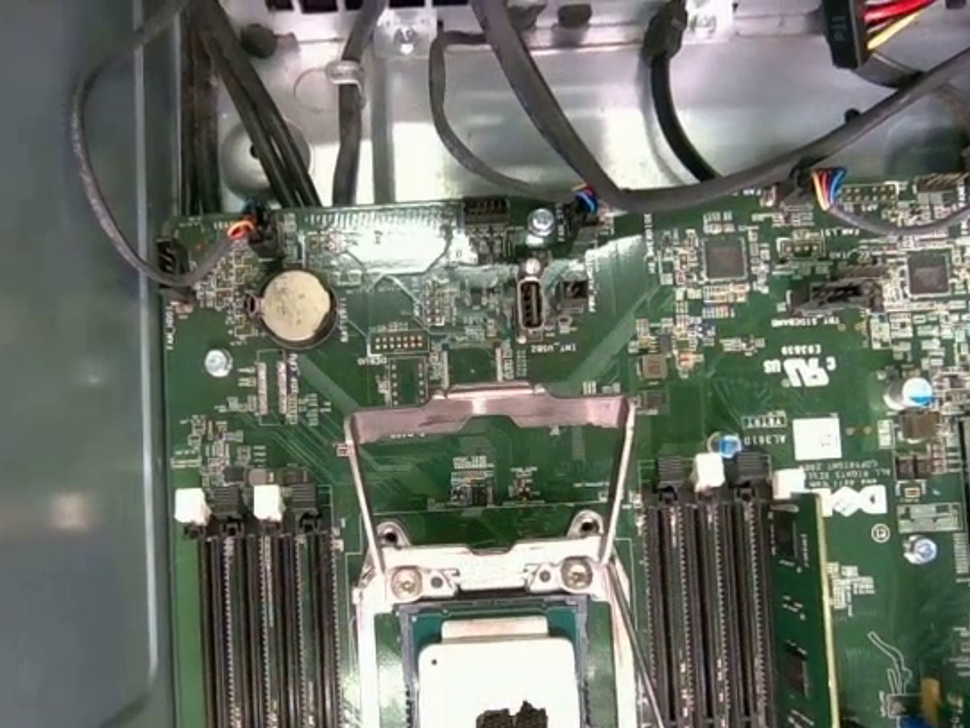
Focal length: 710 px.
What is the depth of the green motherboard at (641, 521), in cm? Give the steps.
True size ~ 21.8 cm
Edges: (178, 523), (969, 521)
Apparent size = sqrt((969 - 178)**2 + (523 - 521)**2) = 791 px
Depth = focal length * true size / apparent size = 710 * 21.8 / 791 = 19.6 cm
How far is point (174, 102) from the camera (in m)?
0.22
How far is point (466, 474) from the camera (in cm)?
20.0
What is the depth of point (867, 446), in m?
0.20
